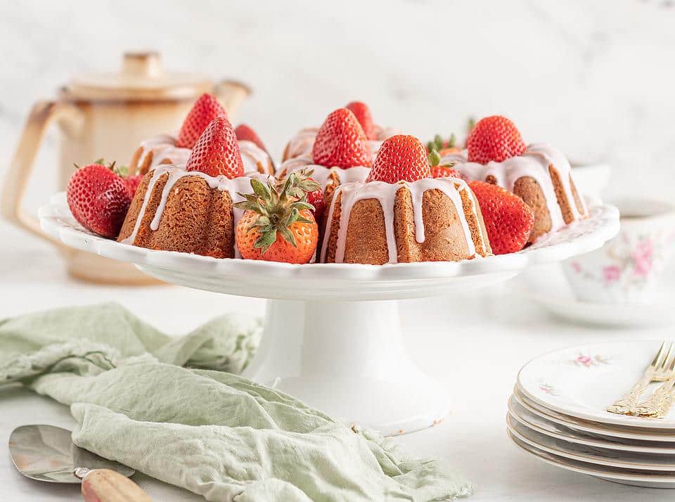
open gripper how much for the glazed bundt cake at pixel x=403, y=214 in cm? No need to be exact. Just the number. 8
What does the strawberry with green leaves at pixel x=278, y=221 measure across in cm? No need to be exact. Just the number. 4
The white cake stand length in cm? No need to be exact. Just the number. 30
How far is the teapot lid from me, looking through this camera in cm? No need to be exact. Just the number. 114
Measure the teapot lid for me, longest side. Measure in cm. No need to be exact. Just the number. 11
